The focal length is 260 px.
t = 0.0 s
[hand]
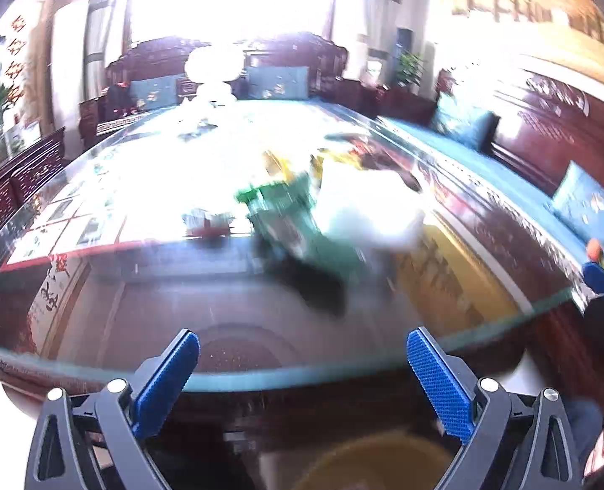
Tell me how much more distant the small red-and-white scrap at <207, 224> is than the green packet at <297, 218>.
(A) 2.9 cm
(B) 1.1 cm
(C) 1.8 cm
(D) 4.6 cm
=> D
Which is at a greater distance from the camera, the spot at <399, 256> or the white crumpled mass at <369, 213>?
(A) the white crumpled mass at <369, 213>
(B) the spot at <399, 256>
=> B
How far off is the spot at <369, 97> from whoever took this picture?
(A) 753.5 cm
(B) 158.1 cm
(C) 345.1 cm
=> B
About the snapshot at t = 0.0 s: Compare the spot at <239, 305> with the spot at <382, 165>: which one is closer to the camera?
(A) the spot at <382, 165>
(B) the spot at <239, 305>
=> B
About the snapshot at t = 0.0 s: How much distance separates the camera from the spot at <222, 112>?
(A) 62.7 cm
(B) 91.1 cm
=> A
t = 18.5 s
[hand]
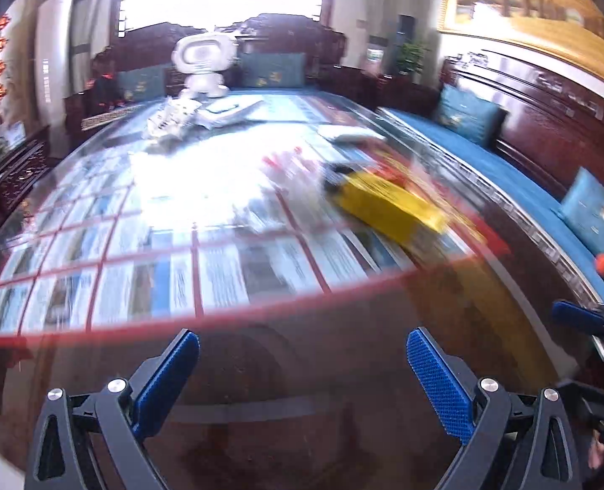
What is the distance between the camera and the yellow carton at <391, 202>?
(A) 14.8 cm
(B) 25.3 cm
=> B
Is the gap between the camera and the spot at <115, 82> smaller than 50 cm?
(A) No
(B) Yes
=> A
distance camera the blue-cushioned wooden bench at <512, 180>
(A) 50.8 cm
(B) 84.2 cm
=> B
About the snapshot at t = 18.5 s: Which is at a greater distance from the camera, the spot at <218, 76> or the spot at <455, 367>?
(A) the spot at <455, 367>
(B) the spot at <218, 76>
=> B
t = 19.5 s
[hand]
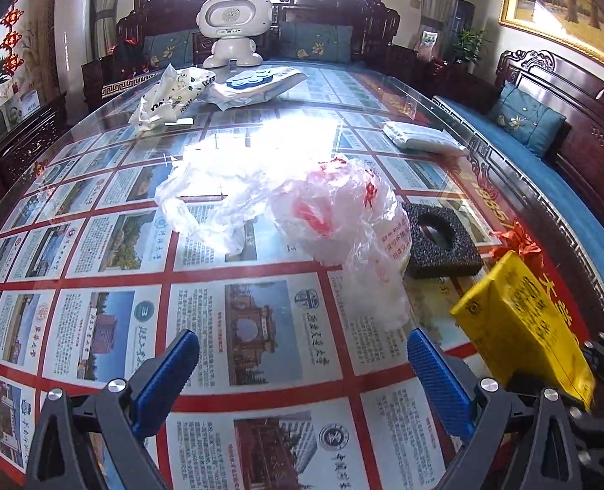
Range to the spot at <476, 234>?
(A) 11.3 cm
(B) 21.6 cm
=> B
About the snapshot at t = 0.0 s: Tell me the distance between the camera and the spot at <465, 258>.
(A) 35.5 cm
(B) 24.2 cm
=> B
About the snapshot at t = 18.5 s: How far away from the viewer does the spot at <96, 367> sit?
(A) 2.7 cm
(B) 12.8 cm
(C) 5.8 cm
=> B
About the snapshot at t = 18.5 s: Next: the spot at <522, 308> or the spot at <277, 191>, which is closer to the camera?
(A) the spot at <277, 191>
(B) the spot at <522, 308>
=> B
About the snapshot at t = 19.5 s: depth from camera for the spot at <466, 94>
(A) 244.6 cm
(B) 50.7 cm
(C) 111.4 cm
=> C
